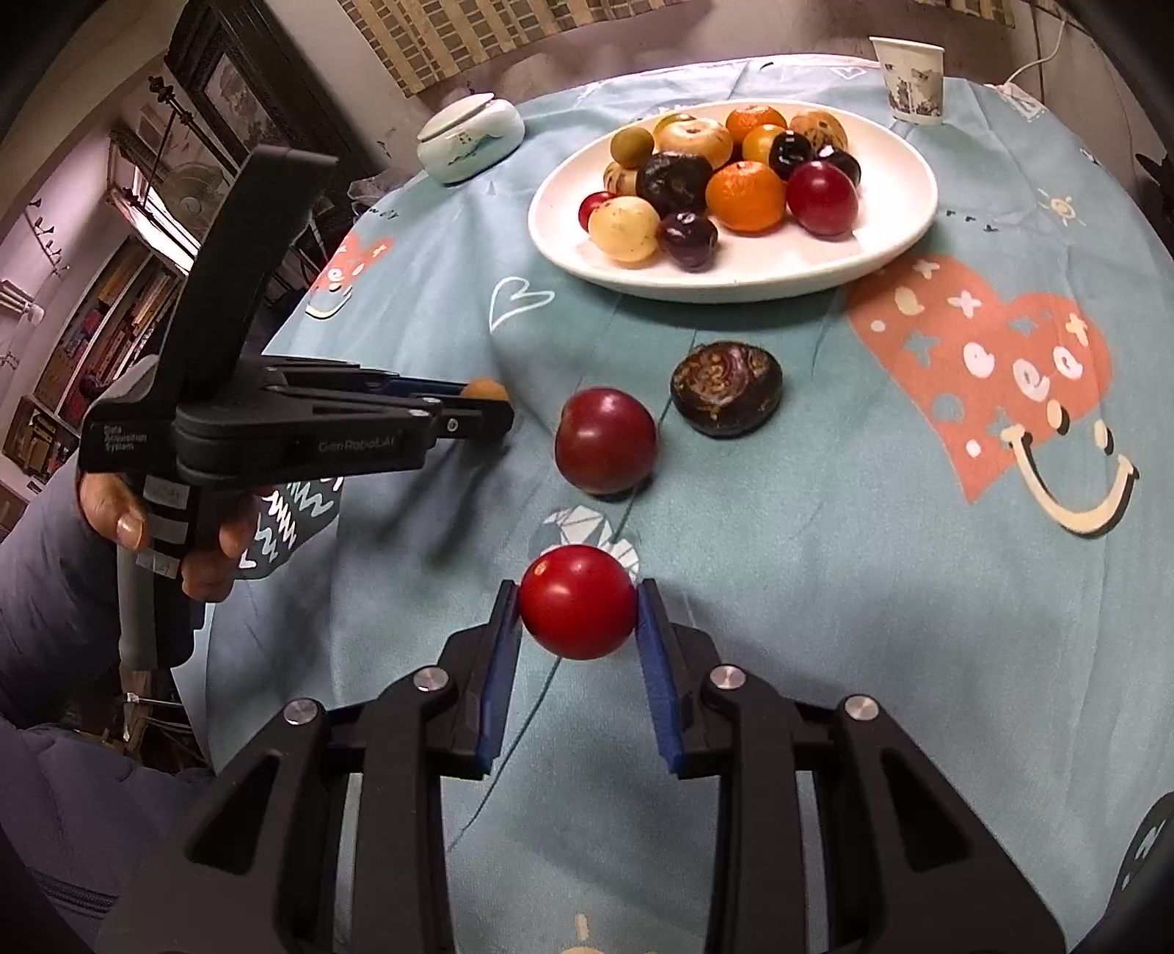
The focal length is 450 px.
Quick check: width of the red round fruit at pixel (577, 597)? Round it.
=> I'd say 3 centimetres.
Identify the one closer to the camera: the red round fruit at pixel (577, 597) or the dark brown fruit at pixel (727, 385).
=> The red round fruit is nearer the lens.
